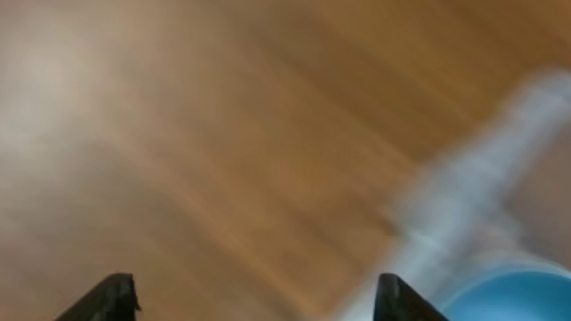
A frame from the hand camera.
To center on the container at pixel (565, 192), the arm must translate right.
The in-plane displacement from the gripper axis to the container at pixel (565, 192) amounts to 24.4 cm to the right and 16.0 cm down.
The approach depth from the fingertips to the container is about 26.8 cm.
